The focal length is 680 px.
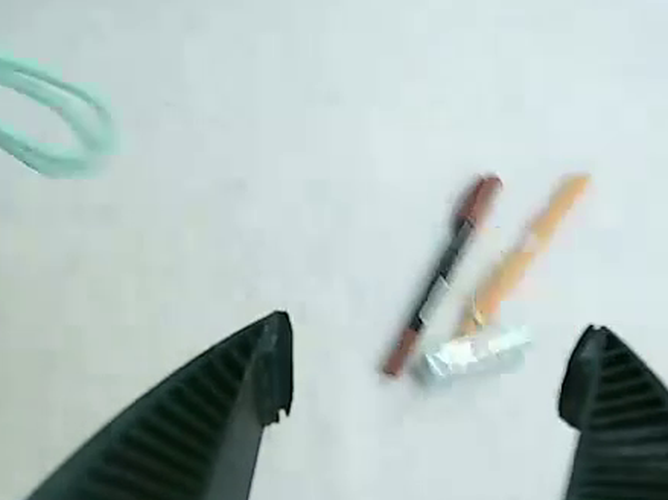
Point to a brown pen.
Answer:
(438,275)

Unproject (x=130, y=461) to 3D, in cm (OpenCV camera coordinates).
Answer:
(-2.7, 2.8, 9.4)

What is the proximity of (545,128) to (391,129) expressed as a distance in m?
0.103

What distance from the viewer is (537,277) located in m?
0.392

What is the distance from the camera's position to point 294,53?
43.5cm

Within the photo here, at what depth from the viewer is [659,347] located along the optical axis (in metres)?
0.385

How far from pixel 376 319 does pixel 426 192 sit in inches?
3.45

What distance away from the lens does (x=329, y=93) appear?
0.426 metres

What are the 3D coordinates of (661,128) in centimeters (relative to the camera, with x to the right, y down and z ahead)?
(21.8, -8.1, 45.5)

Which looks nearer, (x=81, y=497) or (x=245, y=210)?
(x=81, y=497)

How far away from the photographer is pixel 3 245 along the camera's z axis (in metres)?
0.356

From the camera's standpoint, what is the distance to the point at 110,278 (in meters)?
0.356

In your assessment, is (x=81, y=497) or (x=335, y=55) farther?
(x=335, y=55)

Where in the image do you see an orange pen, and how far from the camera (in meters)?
[525, 253], 0.398 meters

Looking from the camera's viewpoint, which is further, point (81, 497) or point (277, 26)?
point (277, 26)

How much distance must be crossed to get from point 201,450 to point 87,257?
285mm

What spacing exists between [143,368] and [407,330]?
135 mm

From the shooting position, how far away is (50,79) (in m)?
0.400

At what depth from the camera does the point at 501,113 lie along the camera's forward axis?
17.31 inches
